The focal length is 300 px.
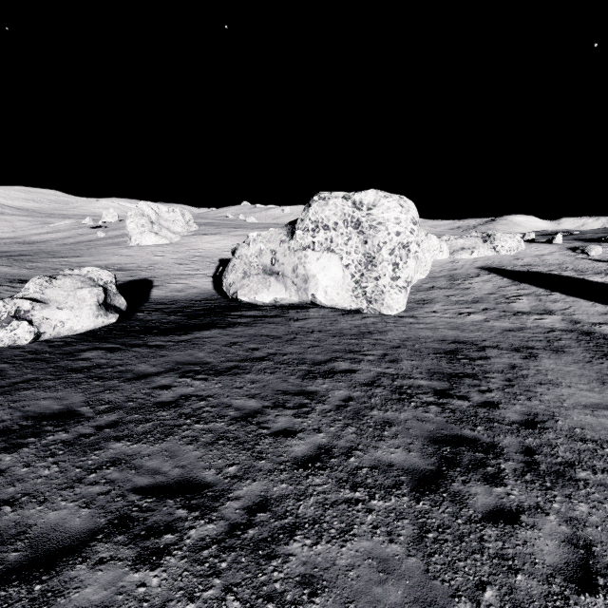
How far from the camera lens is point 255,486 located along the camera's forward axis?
5250mm

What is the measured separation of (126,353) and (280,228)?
42.6ft

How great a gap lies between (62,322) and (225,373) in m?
8.21

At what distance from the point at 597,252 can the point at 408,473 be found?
4209 cm

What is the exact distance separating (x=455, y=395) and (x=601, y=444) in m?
3.13

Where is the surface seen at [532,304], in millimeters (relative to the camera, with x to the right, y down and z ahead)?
(15431, 32, 20531)

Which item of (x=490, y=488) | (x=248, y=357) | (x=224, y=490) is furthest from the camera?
(x=248, y=357)

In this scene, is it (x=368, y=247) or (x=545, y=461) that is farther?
(x=368, y=247)

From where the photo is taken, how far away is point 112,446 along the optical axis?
6094mm

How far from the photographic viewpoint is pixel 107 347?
39.3 feet

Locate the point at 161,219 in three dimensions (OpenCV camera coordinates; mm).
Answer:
(-28279, -16741, 60531)

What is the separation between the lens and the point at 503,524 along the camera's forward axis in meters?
4.75

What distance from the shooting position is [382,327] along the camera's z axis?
16.1 meters

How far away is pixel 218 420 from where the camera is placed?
23.6 feet

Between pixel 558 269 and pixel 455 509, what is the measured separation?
32472mm

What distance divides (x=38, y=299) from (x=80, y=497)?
11.5 metres

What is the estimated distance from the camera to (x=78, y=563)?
386 centimetres

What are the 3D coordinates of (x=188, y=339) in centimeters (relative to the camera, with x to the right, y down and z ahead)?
(-510, 157, 1342)

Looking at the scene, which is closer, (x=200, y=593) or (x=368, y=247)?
(x=200, y=593)

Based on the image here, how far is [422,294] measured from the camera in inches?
962

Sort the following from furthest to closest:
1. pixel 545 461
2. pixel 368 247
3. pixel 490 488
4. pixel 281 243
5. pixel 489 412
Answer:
pixel 281 243 → pixel 368 247 → pixel 489 412 → pixel 545 461 → pixel 490 488

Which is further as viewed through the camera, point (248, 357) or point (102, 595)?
point (248, 357)

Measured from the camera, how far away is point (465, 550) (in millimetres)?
4312
